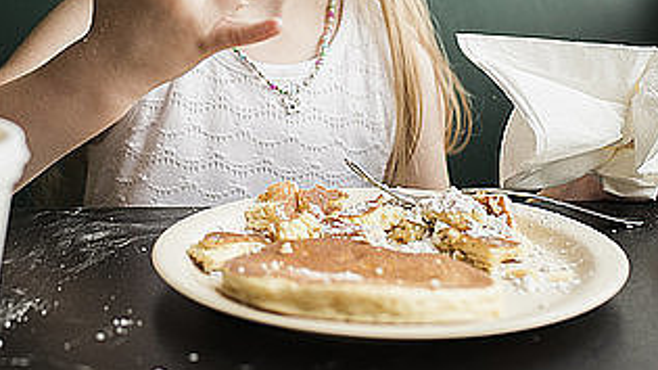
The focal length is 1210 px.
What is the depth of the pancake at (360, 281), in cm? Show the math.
Edge pixels: (220, 272), (502, 295)
True span ≈ 15.0 cm
Apparent span = √((502 - 220)² + (295 - 272)²) = 283 px
Depth = focal length × true span / apparent span = 1210 × 15.0 / 283 = 64.1 cm
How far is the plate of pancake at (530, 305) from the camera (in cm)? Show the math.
Edge pixels: (152, 266), (631, 275)
True span ≈ 28.2 cm
Apparent span = √((631 - 152)² + (275 - 266)²) = 479 px
Depth = focal length × true span / apparent span = 1210 × 28.2 / 479 = 71.2 cm
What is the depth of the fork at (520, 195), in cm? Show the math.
Edge pixels: (349, 170), (642, 225)
True span ≈ 22.4 cm
Apparent span = √((642 - 349)² + (225 - 170)²) = 298 px
Depth = focal length × true span / apparent span = 1210 × 22.4 / 298 = 91.0 cm
